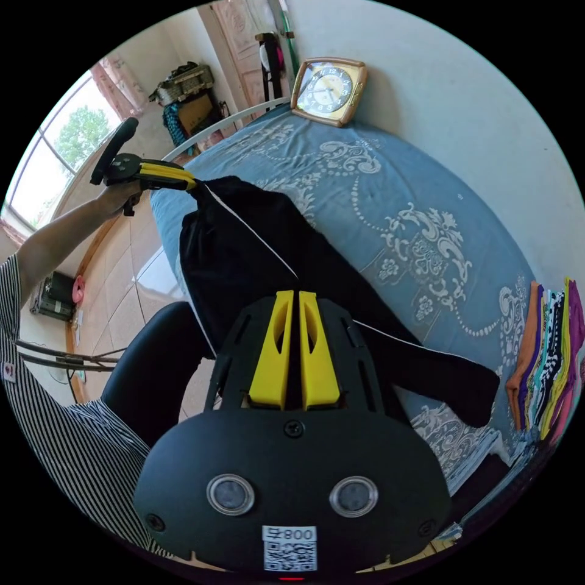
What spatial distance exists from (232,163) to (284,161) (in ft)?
0.765

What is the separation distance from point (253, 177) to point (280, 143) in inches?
9.83

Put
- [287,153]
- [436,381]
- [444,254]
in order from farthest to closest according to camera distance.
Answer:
[287,153]
[444,254]
[436,381]

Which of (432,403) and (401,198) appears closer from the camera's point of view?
(432,403)

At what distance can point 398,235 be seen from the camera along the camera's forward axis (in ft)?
1.238

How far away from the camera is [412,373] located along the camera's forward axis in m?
0.283

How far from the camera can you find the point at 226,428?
44 mm

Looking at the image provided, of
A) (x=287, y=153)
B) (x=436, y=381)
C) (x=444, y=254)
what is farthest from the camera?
(x=287, y=153)

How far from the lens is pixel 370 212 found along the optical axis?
1.328ft

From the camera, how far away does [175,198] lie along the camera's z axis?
541mm

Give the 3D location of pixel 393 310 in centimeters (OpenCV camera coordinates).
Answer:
(21.1, 2.5, 33.5)

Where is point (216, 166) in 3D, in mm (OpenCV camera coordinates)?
(-342, -572, 566)

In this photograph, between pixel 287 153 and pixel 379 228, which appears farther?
pixel 287 153

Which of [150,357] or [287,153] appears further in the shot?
[287,153]

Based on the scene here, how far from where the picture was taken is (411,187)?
40.8cm

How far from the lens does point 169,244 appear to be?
474 millimetres

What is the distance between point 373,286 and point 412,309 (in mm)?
104

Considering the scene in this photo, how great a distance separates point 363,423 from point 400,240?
44.9 centimetres

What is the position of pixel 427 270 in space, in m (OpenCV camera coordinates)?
(0.325, -0.070, 0.346)

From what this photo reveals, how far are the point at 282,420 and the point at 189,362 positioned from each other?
1.459 feet

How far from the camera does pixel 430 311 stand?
321 millimetres

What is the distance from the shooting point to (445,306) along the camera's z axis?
12.51 inches

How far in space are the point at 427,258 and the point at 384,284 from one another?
0.155 meters
